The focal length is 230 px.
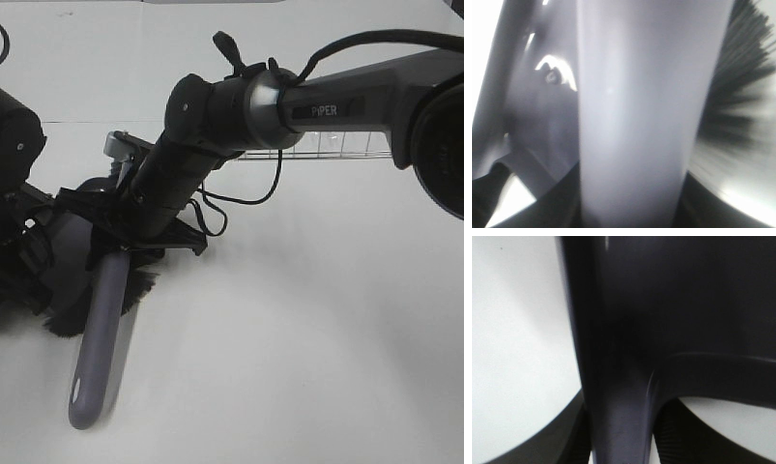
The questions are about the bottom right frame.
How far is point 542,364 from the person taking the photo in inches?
6.18

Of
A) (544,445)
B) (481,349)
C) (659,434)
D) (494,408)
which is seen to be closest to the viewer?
(544,445)

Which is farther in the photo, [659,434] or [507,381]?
[507,381]

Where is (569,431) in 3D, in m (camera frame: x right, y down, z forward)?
(-0.017, 0.030, 0.076)

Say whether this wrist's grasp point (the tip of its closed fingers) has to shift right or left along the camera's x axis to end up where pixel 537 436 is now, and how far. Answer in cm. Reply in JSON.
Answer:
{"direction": "left", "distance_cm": 2.6}

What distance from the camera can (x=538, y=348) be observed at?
0.15m

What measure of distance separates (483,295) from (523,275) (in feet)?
0.11

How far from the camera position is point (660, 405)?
0.10m

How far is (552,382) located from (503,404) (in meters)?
0.08

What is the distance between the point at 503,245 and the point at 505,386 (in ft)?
0.40

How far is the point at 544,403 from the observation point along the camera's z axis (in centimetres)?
19.2

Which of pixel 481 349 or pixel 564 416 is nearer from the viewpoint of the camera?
pixel 564 416

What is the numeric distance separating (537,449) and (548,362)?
0.09 m

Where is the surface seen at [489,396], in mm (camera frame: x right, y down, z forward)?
(-121, 51, 213)

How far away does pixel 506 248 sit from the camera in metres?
0.11

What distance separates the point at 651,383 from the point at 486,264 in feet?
0.36

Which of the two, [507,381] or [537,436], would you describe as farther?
[507,381]

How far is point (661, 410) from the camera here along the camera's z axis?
0.10 meters

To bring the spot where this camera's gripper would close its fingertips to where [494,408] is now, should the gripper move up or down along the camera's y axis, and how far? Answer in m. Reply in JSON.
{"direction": "down", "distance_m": 0.035}

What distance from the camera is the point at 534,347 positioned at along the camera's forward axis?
0.488ft

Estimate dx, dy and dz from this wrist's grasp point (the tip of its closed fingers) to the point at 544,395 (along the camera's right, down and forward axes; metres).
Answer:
(-0.062, 0.012, 0.063)

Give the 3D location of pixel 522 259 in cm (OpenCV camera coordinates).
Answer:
(-4.7, -3.7, 11.1)

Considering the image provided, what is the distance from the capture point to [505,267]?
116 mm

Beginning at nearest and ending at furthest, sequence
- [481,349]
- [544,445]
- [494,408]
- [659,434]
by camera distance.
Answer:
[544,445] < [659,434] < [481,349] < [494,408]

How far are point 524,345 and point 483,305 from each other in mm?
33

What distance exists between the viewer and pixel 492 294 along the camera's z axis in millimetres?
129

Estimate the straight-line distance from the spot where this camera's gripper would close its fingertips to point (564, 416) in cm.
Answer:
4.1
